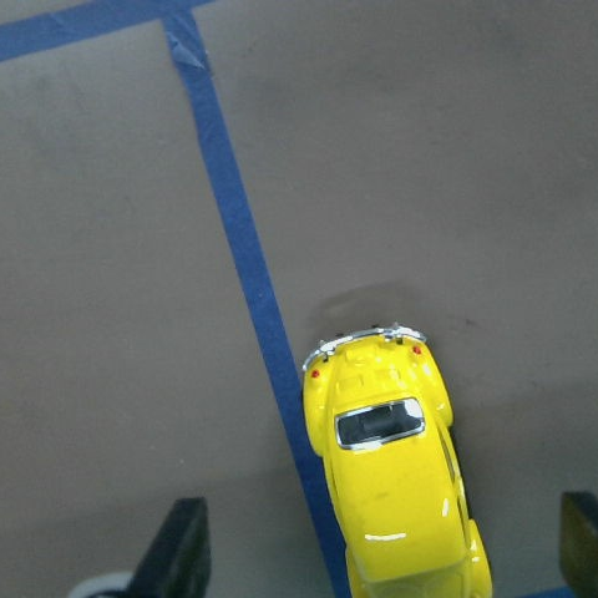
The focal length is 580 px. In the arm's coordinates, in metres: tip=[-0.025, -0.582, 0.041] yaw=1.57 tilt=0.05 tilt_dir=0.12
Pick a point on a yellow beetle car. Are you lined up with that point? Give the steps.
Yellow beetle car: pixel (390, 480)
Where the gripper would land: (379, 503)
Gap right in the picture ~ 0.003 m
Gap up in the picture ~ 0.006 m
Picture right, in the arm's axes = (cos(yaw), sin(yaw)) = (cos(1.57), sin(1.57)) = (0.001, 1.000)
Picture up, in the arm's axes = (-sin(yaw), cos(yaw)) = (-1.000, 0.001)
Move = gap right * picture right + gap up * picture up = 0.003 * (0.001, 1.000) + 0.006 * (-1.000, 0.001) = (-0.006, 0.003) m
Target = tip + move = (-0.025, -0.582) + (-0.006, 0.003) = (-0.031, -0.579) m
Distance to move = sqrt((-0.006)**2 + 0.003**2) = 0.007 m
Lined up (within 0.02 m)? 0.007 < 0.02, so yes
